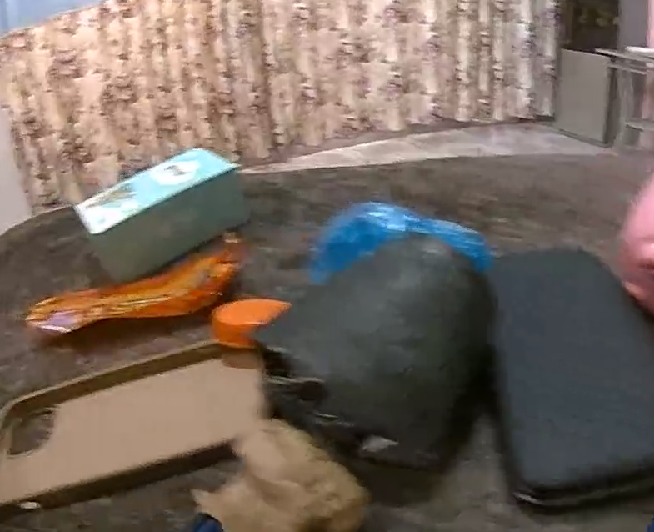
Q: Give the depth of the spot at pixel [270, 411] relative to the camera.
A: 20.1cm
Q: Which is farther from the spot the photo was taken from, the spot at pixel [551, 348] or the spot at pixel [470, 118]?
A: The spot at pixel [470, 118]
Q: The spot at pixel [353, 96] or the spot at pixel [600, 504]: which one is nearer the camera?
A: The spot at pixel [600, 504]
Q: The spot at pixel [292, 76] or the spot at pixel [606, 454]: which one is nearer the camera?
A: The spot at pixel [606, 454]
